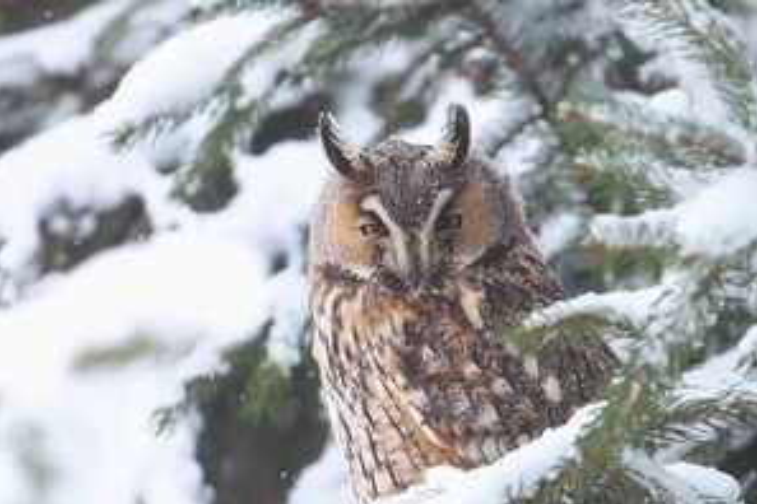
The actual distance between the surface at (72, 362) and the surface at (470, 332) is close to 2 feet.
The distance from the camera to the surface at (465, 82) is 5 feet.
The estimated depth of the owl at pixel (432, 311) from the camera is 4 feet.
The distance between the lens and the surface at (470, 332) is 4 feet.
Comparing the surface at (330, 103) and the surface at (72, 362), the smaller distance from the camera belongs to the surface at (72, 362).
